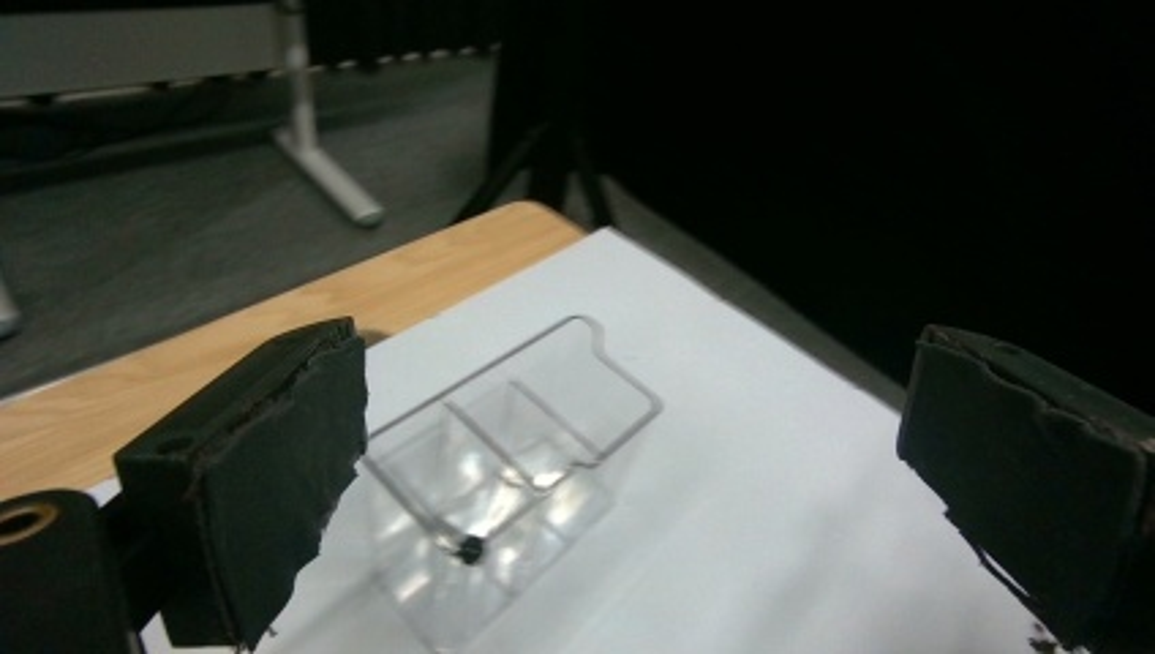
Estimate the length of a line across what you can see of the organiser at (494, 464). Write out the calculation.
True size ≈ 14.6 cm
Edges: (376, 573), (629, 374)
Apparent size = √((629 - 376)² + (573 - 374)²) = 322 px
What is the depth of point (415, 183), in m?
1.69
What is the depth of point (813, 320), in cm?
142.2
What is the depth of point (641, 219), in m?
1.69
